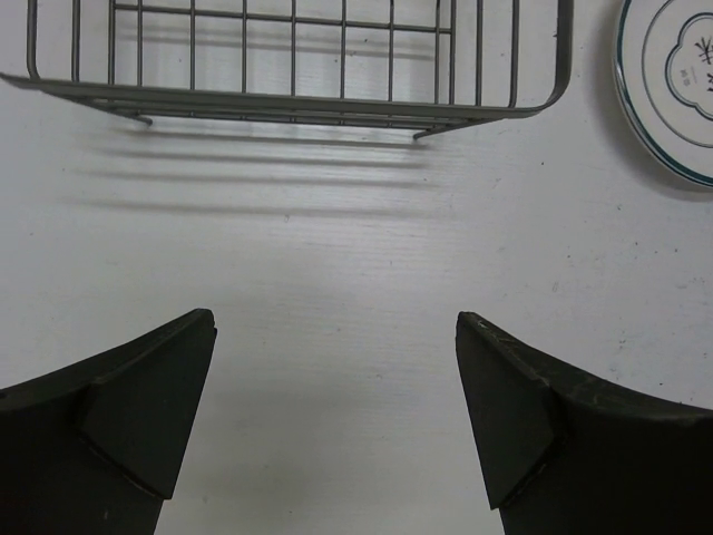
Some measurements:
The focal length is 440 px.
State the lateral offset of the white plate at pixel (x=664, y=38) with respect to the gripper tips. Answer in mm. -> Right 236 millimeters.
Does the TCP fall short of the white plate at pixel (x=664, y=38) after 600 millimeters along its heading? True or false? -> False.
